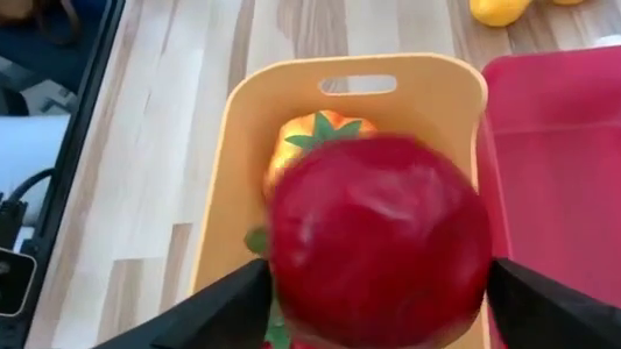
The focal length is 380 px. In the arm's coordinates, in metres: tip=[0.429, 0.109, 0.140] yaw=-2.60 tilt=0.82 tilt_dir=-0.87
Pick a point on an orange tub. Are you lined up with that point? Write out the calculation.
Orange tub: pixel (234, 151)
Spot straight below the gripper: (381, 276)
Offset right in the image: about -0.083 m
Offset up in the image: about 0.091 m
Image right, in the arm's axes = (cos(yaw), sin(yaw)) = (cos(-2.60), sin(-2.60)) = (-0.857, -0.516)
Image up, in the arm's axes = (-sin(yaw), cos(yaw)) = (0.516, -0.857)
Move = offset right * image right + offset up * image up = -0.083 * (-0.857, -0.516) + 0.091 * (0.516, -0.857) = (0.118, -0.035) m
Target = tip + move = (0.429, 0.109) + (0.118, -0.035) = (0.547, 0.074) m
Distance to move = sqrt(0.118^2 + (-0.035)^2) = 0.123 m
Lined up (within 0.02 m)? 0.123 >= 0.02, so no
